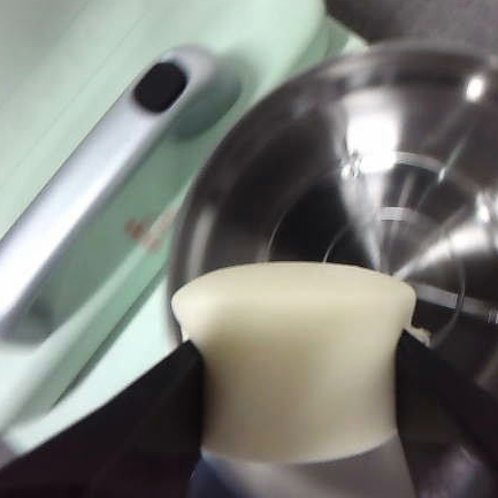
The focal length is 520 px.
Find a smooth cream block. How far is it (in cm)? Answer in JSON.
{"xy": [296, 337], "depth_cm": 9.5}
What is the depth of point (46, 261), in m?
0.192
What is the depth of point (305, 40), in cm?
23.7
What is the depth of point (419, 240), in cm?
21.3
